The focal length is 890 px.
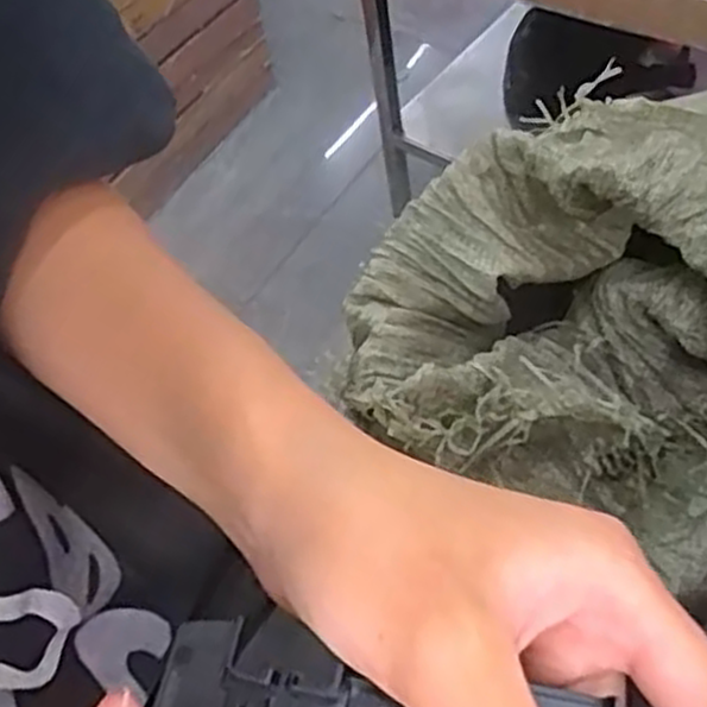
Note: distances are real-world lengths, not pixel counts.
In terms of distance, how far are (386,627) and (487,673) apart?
0.02 m

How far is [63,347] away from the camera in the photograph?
27.4 cm

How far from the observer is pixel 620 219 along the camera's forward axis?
54.9cm

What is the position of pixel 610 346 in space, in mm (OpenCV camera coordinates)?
(165, -6, 560)

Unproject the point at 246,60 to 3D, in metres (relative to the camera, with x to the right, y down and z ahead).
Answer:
(-0.175, -0.489, 1.446)

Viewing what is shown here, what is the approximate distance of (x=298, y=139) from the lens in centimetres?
154.4

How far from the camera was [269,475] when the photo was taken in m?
0.20

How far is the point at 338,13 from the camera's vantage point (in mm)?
1694

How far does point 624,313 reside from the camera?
547 millimetres

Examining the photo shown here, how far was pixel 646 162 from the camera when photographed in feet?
1.60

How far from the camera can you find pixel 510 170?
51.4cm

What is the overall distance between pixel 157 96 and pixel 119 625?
18.8cm

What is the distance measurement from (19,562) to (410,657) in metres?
0.16

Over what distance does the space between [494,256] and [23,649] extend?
0.30 meters

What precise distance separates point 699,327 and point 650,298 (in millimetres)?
33

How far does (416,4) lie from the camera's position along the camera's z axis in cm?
157.8

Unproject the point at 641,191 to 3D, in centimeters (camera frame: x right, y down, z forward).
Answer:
(15.9, -9.0, 47.2)
